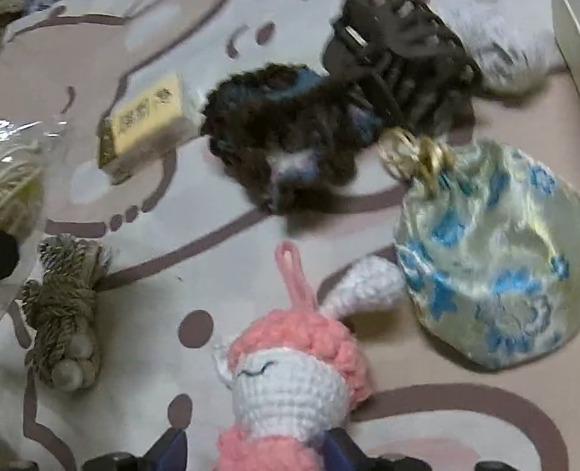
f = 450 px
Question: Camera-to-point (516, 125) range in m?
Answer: About 0.211 meters from the camera.

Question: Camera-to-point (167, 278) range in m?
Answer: Approximately 0.247 meters.

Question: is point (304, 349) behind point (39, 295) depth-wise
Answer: Nope.

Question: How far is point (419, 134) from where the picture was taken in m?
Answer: Around 0.224 meters.

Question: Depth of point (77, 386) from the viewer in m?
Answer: 0.224 meters.

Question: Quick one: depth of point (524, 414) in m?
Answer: 0.151 meters or so.

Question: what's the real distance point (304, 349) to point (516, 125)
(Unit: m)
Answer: About 0.164 meters.

